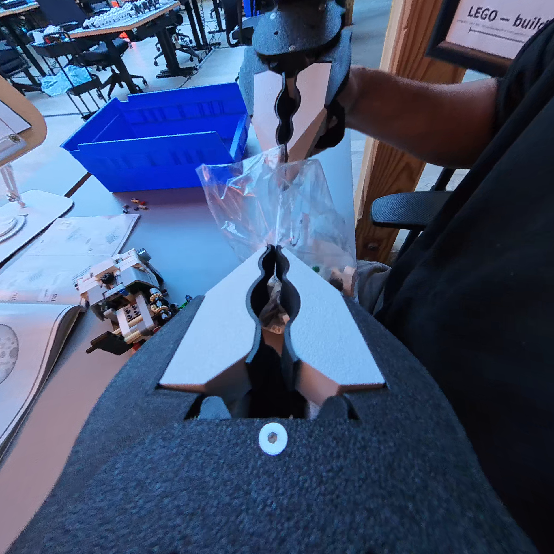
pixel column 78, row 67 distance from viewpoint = 224 centimeters.
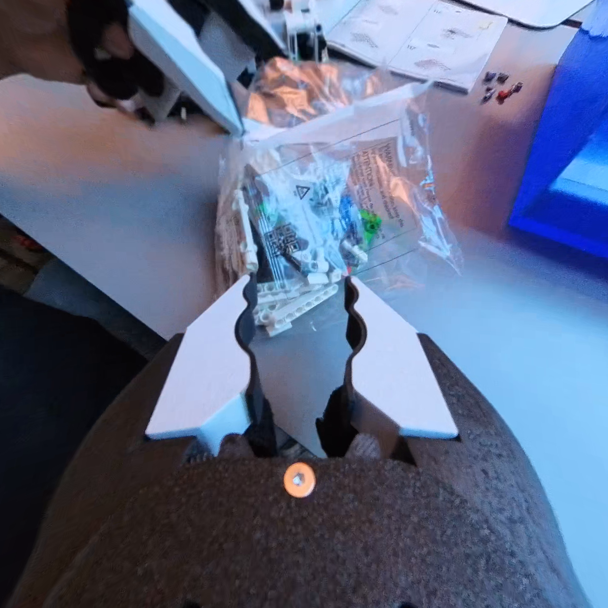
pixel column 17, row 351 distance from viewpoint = 19 centimeters.
